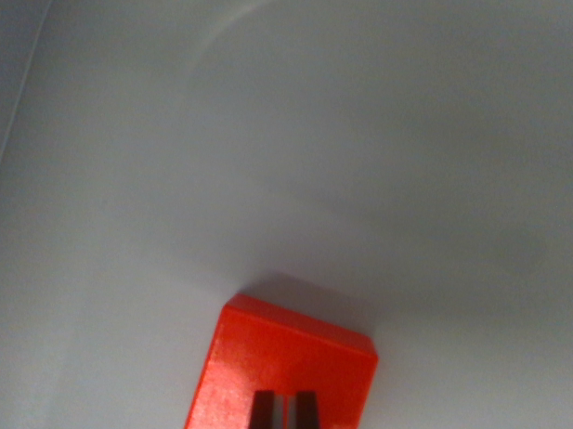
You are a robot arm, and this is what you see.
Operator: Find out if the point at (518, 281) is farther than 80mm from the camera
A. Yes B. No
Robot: A
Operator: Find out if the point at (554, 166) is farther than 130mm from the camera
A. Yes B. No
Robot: A
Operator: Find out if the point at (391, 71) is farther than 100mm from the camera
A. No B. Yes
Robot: B
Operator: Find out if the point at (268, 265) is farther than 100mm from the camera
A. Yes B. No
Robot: A
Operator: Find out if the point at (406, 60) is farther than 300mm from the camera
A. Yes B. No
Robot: B
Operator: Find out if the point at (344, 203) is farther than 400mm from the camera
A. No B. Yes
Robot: A
